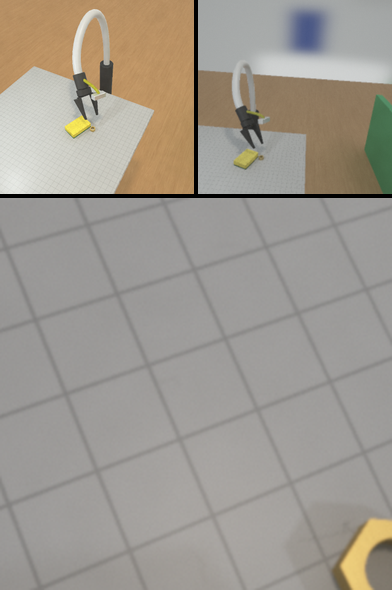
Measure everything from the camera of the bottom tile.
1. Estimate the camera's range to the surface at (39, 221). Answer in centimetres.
Roughly 21.6 cm
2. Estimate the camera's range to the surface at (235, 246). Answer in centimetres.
Roughly 21.4 cm
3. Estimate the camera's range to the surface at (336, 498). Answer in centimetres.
Roughly 18.7 cm
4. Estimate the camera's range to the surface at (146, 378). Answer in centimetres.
Roughly 20.0 cm
